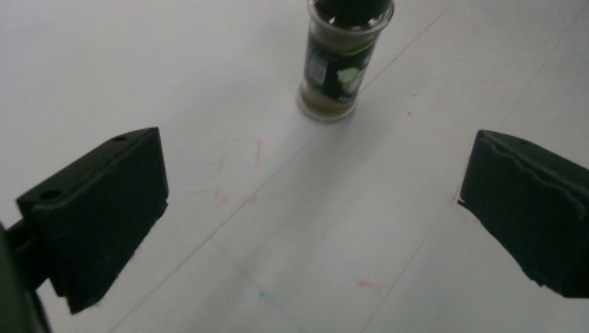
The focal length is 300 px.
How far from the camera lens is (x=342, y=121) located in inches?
8.15

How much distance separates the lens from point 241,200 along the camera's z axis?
0.177 metres

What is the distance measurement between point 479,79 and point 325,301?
203mm

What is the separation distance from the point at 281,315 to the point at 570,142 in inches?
8.99

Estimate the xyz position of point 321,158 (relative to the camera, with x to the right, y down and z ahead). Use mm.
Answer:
(17, -5, 193)

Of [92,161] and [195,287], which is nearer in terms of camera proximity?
[92,161]

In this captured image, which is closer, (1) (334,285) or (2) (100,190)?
(2) (100,190)

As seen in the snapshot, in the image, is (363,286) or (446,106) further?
(446,106)

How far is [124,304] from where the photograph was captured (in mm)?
149

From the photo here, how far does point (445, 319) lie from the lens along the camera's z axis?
0.504 ft

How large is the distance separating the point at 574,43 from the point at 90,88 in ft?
1.276

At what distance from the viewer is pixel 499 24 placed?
264mm

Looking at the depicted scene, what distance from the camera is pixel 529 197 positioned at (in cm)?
6.7

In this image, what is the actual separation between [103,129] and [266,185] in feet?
0.369

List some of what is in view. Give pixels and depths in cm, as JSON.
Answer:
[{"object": "jar", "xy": [341, 63], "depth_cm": 15.9}]

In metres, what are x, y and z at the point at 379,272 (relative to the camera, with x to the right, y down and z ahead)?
(0.046, 0.057, 0.162)

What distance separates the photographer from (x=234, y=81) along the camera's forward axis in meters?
0.219

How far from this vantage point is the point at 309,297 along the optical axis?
0.155 m
